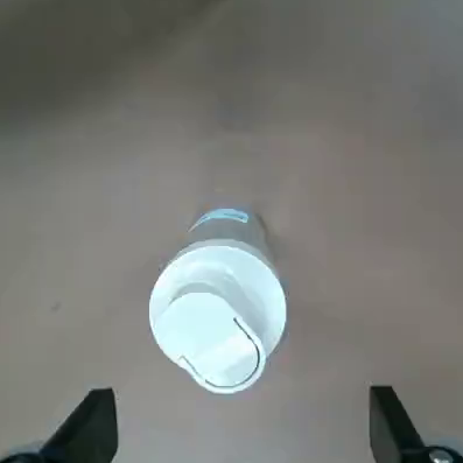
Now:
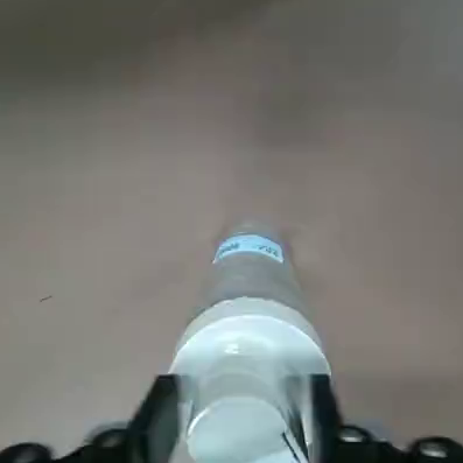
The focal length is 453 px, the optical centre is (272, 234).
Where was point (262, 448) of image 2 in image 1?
[223, 334]
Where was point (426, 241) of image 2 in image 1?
[385, 191]
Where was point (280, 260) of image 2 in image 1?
[244, 221]
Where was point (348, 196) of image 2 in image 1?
[306, 163]
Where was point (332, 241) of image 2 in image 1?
[301, 207]
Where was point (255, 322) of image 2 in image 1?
[210, 252]
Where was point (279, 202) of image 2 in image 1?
[246, 180]
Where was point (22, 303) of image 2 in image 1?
[34, 314]
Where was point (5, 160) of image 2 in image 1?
out of view
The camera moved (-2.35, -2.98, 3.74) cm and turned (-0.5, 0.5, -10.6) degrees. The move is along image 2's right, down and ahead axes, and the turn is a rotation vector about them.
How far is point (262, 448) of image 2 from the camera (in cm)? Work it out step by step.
Match in image 1: (223, 334)
Lens distortion: small
With the camera's turn undone = (223, 334) rotated by (0.5, -0.5, 10.6) degrees = (202, 319)
Disparity in y = 319 - 448 = -129 px
Pixels from centre = 319 - 234 = 85 px
Depth = (focal length * move down - pixels from centre * move ahead) / disparity = (453 * (-2.98) - 85 * 3.74) / (-129) = (-1349.94 - 317.9) / (-129) = -1667.84 / (-129) = 12.9 cm
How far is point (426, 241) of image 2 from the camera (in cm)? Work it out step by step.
Match in image 1: (385, 191)
Lens distortion: small
With the camera's turn undone = (385, 191) rotated by (0.5, -0.5, 10.6) degrees = (387, 208)
Disparity in x = 387 - 426 = -39 px
Pixels from centre = 387 - 272 = 115 px
Depth = (focal length * move right - pixels from centre * move ahead) / disparity = (453 * (-2.35) - 115 * 3.74) / (-39) = (-1064.55 - 430.1) / (-39) = -1494.65 / (-39) = 38.3 cm
